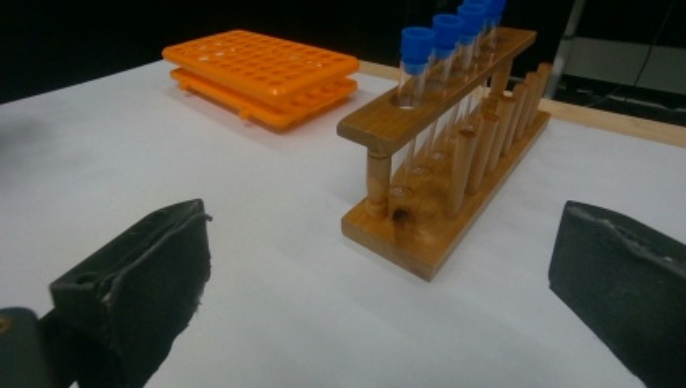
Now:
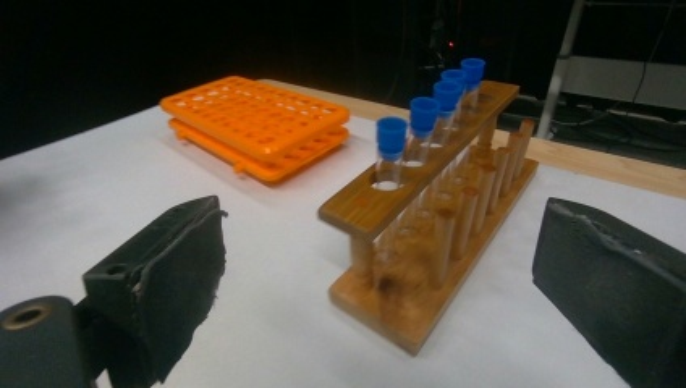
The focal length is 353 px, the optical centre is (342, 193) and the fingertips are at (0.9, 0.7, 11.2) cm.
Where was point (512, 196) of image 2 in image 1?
[524, 142]
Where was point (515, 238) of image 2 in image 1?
[527, 181]
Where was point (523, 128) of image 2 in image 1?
[540, 69]
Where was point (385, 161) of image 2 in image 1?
[408, 80]
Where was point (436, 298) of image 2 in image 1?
[451, 227]
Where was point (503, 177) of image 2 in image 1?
[520, 115]
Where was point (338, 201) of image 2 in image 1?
[359, 116]
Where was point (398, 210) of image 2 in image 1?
[419, 128]
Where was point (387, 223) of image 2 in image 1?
[410, 137]
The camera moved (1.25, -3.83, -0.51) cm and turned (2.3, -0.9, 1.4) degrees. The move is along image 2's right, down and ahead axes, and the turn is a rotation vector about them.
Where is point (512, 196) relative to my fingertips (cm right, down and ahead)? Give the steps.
Same point in image 1: (524, 142)
Lens distortion: small
With the camera's turn undone = (524, 142) rotated by (-2.3, 0.9, -1.4) degrees = (529, 152)
Parallax in y = 152 - 196 = -44 px
Pixels from centre = 152 - 193 = -41 px
Depth = (focal length * move down - pixels from centre * move ahead) / parallax = (353 * (-3.83) - (-41) * (-0.51)) / (-44) = (-1351.99 - 20.91) / (-44) = -1372.9 / (-44) = 31.2 cm
Right of the camera = (x - centre x) * depth / focal length = (512 - 342) * 31.2 / 353 = 15.0 cm
Down from the camera = (y - centre y) * depth / focal length = (196 - 193) * 31.2 / 353 = 0.3 cm
Offset = (right, down, depth) - fingertips = (15.0, 0.3, 31.2) - (0.9, 0.7, 11.2) = (14.1, -0.4, 20.0) cm
Between the fingers? no
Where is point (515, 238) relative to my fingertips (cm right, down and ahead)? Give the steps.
Same point in image 1: (527, 181)
Lens distortion: small
With the camera's turn undone = (527, 181) rotated by (-2.3, 0.9, -1.4) degrees = (534, 191)
Parallax in y = 191 - 238 = -47 px
Pixels from centre = 191 - 193 = -2 px
Depth = (focal length * move down - pixels from centre * move ahead) / parallax = (353 * (-3.83) - (-2) * (-0.51)) / (-47) = (-1351.99 - 1.02) / (-47) = -1353.01 / (-47) = 28.8 cm
Right of the camera = (x - centre x) * depth / focal length = (515 - 342) * 28.8 / 353 = 14.1 cm
Down from the camera = (y - centre y) * depth / focal length = (238 - 193) * 28.8 / 353 = 3.7 cm
Offset = (right, down, depth) - fingertips = (14.1, 3.7, 28.8) - (0.9, 0.7, 11.2) = (13.2, 3.0, 17.6) cm
Between the fingers? no
